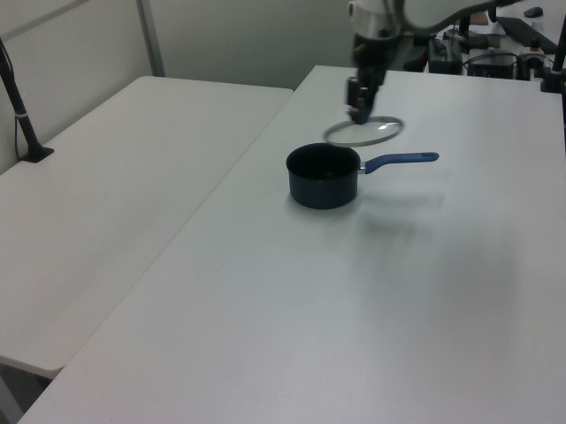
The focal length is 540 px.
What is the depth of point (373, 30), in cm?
95.8
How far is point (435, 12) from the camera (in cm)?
82.1
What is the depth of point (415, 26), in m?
0.85
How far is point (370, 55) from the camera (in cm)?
99.4
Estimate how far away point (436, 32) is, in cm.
85.6
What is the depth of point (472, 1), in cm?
80.7
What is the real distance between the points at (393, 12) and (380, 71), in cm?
13.5
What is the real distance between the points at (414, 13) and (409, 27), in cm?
3.5
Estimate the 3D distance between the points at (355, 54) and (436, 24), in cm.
21.1
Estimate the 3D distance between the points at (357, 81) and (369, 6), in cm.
13.4
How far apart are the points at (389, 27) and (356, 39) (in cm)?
7.1
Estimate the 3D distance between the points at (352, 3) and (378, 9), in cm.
10.4
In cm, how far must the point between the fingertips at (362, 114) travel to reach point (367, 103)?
3.2
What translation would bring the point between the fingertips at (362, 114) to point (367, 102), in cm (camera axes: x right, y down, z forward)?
1.3, -2.7, 1.4
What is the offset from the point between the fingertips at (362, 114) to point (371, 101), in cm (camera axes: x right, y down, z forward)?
2.1, -2.9, 0.5
